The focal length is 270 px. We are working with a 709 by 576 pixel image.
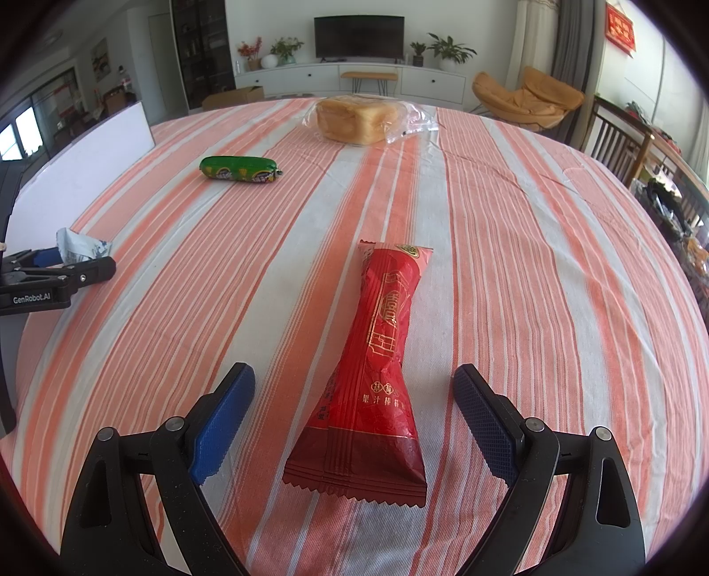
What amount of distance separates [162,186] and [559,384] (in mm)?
394

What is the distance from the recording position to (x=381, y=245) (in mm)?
152

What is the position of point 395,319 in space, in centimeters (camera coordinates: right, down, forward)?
(1.8, 1.1, 10.8)

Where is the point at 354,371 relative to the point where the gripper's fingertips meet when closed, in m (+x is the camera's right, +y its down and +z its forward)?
(0.000, -0.009, -0.038)

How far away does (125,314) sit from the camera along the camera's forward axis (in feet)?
0.451

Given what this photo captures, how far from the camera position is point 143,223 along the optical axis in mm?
200

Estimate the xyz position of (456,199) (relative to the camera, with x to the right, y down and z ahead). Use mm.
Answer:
(87, -76, 201)

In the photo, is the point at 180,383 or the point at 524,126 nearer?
the point at 180,383

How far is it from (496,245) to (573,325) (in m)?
0.077

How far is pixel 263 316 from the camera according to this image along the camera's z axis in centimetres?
13.7

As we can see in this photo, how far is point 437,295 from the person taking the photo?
0.471ft

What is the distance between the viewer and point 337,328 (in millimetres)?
132

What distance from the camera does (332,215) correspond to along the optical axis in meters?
0.188

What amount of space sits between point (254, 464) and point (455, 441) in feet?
0.279

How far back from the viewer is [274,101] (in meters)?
0.440

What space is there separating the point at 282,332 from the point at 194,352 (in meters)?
0.050

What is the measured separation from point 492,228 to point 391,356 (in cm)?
14.2

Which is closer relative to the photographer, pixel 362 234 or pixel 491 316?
pixel 491 316

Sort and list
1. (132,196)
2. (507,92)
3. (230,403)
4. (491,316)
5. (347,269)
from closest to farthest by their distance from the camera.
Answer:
(230,403) → (491,316) → (347,269) → (132,196) → (507,92)

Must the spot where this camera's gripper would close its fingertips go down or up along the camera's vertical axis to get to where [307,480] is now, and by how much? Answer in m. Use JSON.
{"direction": "down", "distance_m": 0.019}

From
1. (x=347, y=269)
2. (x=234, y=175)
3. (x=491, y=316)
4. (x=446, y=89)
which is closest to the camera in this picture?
(x=491, y=316)

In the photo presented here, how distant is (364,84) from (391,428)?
9.035ft

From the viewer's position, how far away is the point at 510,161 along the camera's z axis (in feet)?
0.858

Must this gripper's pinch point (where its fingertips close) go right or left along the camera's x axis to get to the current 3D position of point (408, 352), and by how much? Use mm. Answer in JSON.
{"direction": "right", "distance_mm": 26}

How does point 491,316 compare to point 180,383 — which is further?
point 491,316

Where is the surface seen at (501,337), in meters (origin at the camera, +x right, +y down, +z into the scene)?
(0.079, 0.024, 0.126)

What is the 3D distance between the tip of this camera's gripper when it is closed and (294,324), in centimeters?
3.6
